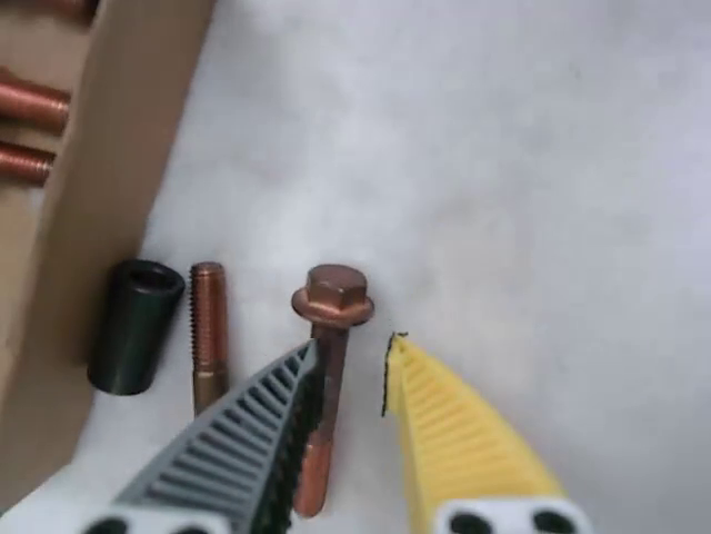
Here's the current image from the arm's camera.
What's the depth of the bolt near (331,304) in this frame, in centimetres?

12.7 cm.

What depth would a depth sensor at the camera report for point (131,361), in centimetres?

15.1 cm.

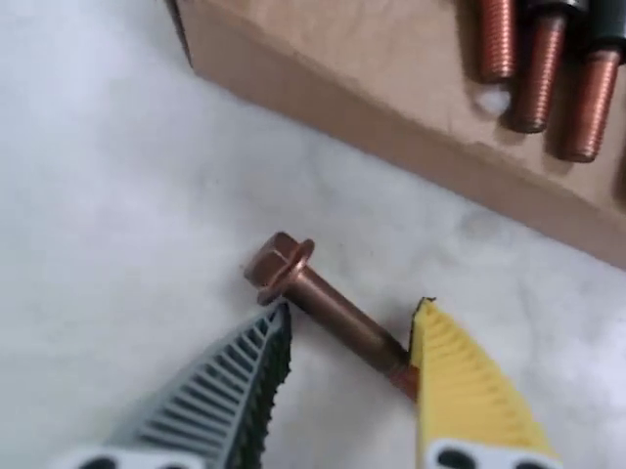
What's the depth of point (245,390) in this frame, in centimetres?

9.5 cm.

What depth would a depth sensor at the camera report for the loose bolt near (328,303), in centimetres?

12.4 cm.

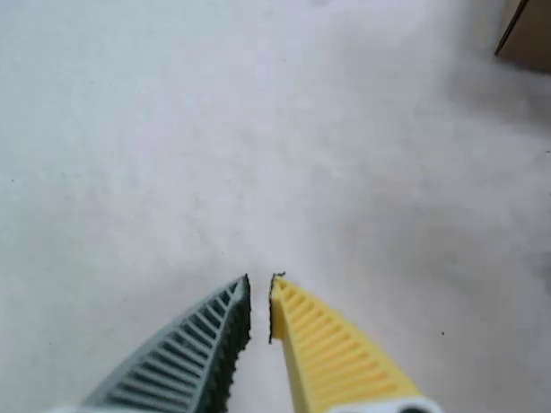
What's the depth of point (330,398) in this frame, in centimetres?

8.8 cm.

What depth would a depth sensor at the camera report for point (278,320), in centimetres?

11.9 cm.

